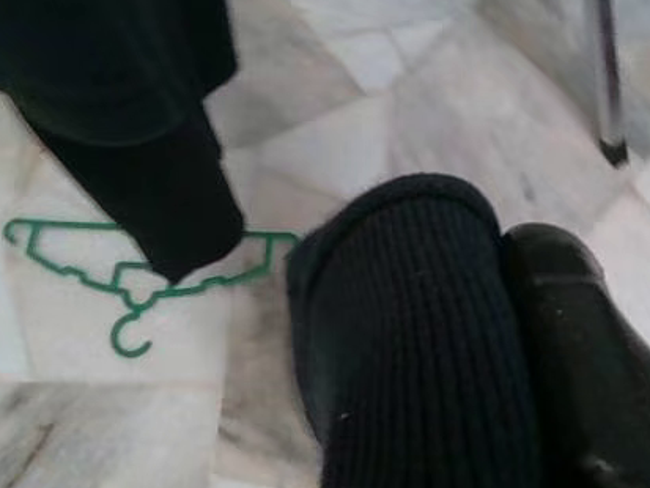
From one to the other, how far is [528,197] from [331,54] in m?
0.348

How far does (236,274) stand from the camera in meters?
0.819

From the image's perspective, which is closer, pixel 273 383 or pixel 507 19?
pixel 273 383

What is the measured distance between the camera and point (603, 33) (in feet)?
2.293

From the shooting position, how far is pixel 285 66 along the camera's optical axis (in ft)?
3.072

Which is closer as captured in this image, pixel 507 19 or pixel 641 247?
pixel 641 247

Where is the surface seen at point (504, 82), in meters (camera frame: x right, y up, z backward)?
(0.246, 0.220, -0.873)

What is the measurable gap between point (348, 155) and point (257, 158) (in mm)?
123

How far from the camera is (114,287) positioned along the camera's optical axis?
2.744ft

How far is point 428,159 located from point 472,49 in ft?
0.605

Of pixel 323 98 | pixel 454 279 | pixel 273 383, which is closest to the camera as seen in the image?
pixel 454 279

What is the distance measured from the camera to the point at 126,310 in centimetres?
82.1

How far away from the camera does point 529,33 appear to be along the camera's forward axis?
0.897 m

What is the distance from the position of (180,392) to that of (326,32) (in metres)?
0.539

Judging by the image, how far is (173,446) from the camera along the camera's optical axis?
2.447 feet

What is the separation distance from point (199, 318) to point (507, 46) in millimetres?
557

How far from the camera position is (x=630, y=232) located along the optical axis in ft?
2.521

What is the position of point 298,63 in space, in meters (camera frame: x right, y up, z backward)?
(-0.035, 0.252, -0.935)

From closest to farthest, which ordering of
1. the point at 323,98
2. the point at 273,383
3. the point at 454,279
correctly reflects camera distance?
the point at 454,279 → the point at 273,383 → the point at 323,98

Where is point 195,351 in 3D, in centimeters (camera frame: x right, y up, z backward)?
(-15.4, -13.1, -78.7)

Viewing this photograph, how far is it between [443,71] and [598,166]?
0.817ft

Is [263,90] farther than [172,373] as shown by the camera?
Yes

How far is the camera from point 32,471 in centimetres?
75.8
